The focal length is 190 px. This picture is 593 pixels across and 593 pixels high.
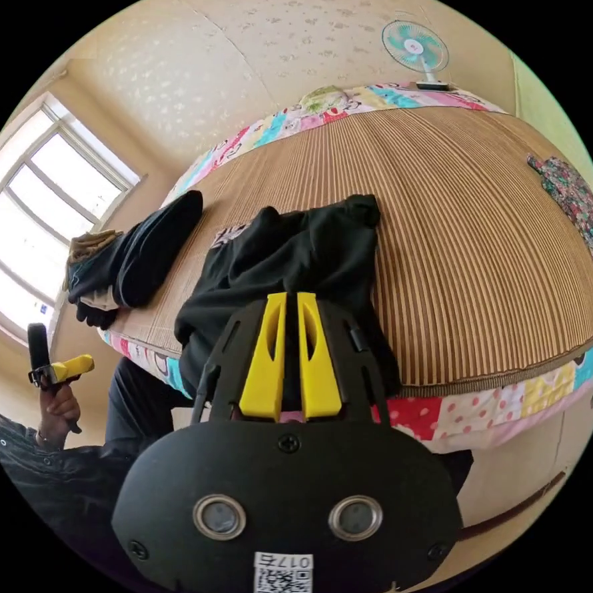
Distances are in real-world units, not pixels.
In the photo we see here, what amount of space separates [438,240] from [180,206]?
0.629 meters

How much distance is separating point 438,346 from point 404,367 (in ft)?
0.136

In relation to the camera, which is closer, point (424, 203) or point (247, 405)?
point (247, 405)

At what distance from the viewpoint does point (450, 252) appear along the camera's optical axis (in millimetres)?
181

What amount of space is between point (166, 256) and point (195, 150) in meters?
1.525

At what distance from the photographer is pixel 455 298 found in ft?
0.527

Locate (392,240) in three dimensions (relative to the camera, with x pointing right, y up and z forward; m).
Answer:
(0.125, 0.073, 0.221)

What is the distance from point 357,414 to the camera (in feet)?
0.184

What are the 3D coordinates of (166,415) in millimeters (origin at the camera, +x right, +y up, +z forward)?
(-381, -351, 404)

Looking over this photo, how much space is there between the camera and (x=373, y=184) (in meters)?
0.280

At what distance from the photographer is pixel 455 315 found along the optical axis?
0.155 m

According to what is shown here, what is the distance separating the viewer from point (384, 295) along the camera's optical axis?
0.196 m

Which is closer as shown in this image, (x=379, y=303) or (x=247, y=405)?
(x=247, y=405)

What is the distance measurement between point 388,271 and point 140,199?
201.5 cm

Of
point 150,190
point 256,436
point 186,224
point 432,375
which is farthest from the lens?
point 150,190

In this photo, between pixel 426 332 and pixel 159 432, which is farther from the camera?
pixel 159 432

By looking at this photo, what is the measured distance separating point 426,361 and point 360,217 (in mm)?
185

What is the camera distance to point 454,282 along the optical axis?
16.7 cm

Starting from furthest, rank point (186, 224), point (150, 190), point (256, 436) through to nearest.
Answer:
point (150, 190)
point (186, 224)
point (256, 436)

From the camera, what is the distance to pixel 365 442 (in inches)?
1.69

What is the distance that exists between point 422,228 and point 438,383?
7.41 inches

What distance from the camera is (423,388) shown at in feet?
0.463

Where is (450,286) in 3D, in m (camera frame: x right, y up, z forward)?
(0.171, 0.011, 0.167)
